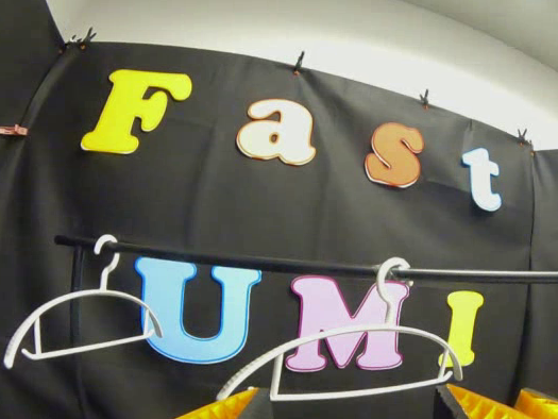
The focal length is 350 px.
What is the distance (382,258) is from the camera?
938mm

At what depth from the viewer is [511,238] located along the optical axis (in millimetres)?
998

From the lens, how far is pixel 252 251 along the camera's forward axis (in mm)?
889

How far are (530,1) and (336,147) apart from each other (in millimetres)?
1893

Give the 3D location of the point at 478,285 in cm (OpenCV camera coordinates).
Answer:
(61.2, 26.7, 89.4)

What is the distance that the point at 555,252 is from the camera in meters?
0.89

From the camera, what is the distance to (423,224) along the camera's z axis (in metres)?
0.98

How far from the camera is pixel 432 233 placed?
3.194 feet

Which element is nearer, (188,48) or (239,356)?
(239,356)

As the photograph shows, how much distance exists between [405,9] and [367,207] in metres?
1.84

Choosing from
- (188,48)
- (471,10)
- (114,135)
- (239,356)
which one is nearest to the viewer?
(239,356)

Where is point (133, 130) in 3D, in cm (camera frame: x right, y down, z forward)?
(-45.0, -27.0, 94.1)

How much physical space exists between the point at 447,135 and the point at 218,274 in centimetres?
96.8

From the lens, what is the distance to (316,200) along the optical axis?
0.97 meters

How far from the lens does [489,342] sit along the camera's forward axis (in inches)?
33.23

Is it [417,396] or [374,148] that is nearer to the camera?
[417,396]

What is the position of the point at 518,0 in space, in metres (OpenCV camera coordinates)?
(1.395, -1.600, 1.373)

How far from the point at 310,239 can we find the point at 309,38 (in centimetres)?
135.0

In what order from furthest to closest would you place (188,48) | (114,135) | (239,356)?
(188,48) → (114,135) → (239,356)

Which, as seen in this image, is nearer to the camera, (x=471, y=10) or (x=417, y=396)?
(x=417, y=396)

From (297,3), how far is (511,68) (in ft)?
4.78

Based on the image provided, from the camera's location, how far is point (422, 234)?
3.181 ft

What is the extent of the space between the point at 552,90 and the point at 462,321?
200.9cm
